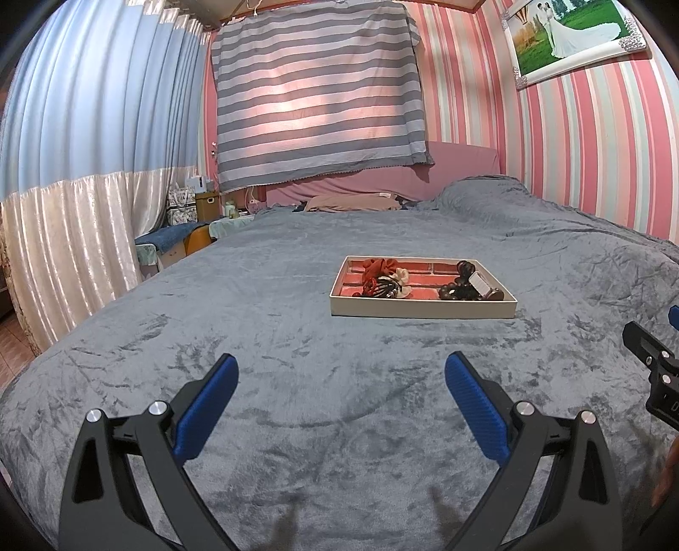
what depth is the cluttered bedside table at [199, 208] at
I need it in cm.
In this image, the depth of the cluttered bedside table at [199, 208] is roughly 195.6 cm.
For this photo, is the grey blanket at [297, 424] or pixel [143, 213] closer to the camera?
The nearer to the camera, of the grey blanket at [297, 424] and pixel [143, 213], is the grey blanket at [297, 424].
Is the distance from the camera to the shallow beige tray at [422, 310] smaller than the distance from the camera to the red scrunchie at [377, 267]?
Yes.
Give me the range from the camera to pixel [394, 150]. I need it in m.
Pixel [394, 150] sits 1.834 m from the camera.
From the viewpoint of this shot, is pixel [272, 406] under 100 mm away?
No.
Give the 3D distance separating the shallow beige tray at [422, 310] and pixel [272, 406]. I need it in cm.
The direct distance between the shallow beige tray at [422, 310] and pixel [272, 406] works out to 26.9 cm.
